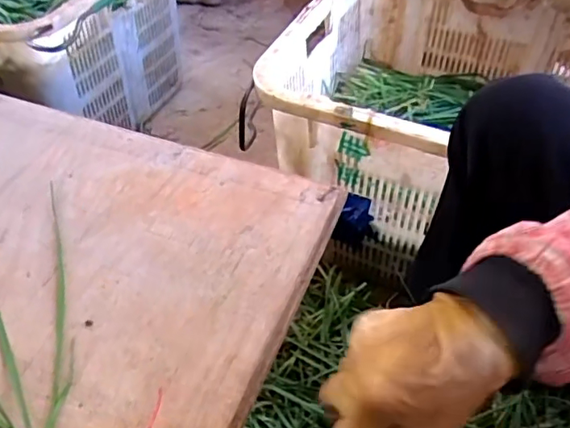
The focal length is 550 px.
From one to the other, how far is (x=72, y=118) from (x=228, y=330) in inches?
13.10

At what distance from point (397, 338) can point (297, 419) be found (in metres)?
0.474

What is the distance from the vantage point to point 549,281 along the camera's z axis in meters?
0.298

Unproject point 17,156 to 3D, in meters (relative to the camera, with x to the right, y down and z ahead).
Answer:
(-0.286, -0.061, 0.574)

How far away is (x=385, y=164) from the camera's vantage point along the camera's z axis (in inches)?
28.29

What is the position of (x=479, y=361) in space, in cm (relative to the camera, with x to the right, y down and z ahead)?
(10.2, 7.8, 29.1)

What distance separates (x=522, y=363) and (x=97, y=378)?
0.294 metres

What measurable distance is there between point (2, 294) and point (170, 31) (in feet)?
2.906

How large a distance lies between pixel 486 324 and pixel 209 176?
0.334 m

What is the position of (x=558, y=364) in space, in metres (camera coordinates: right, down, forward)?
(0.153, 0.085, 0.314)

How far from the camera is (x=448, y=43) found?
0.997 metres

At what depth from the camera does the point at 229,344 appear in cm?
42.3

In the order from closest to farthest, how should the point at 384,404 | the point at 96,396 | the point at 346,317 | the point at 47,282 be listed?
the point at 384,404
the point at 96,396
the point at 47,282
the point at 346,317

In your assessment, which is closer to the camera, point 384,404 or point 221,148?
point 384,404

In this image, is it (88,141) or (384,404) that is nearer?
(384,404)

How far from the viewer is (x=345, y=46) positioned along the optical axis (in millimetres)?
982

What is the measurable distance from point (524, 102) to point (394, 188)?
281mm

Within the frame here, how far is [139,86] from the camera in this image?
1.136m

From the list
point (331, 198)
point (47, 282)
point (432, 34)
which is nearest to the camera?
point (47, 282)

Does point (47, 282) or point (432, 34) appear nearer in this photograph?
point (47, 282)

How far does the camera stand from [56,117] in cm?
61.7

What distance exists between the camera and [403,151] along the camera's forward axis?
2.264 ft

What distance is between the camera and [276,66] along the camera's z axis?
76.4 cm
